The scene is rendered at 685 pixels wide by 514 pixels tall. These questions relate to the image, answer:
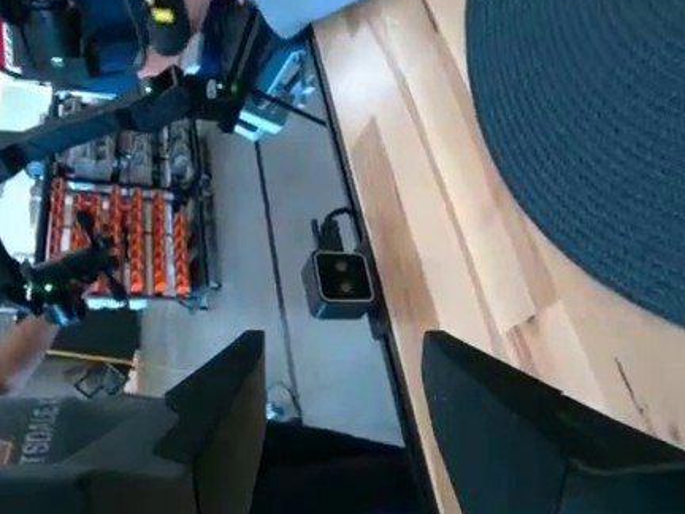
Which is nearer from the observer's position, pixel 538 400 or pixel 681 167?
pixel 538 400

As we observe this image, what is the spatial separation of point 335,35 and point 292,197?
2078mm

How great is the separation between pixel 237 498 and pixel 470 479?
38 mm

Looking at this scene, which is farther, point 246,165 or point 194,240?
point 194,240

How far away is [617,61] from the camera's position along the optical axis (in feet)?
0.785

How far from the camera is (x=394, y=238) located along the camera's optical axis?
1.278 feet

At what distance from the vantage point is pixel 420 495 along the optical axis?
1.104ft

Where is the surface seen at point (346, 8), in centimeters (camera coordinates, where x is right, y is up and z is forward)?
(0.3, 23.3, 48.7)

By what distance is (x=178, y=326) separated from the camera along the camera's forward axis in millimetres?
4237

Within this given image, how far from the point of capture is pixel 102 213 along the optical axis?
145.78 inches

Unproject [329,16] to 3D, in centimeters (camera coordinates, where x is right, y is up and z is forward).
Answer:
(-1.5, 24.3, 52.2)

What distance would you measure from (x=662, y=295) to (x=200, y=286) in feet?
11.747

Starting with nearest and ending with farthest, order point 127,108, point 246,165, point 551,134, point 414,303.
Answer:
point 551,134 → point 414,303 → point 127,108 → point 246,165

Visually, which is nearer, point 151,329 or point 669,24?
point 669,24

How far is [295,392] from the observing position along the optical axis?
2350 mm

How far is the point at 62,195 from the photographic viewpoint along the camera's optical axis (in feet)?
12.088

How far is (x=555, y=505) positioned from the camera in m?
0.063

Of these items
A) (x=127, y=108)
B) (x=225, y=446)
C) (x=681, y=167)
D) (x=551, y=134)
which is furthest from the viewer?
(x=127, y=108)

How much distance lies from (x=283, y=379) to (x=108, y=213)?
6.971 feet

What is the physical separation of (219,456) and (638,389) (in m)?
0.210

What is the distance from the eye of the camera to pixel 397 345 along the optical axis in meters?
0.374

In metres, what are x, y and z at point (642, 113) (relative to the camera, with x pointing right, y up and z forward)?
(0.126, 0.061, 0.227)

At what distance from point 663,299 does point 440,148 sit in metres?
0.174
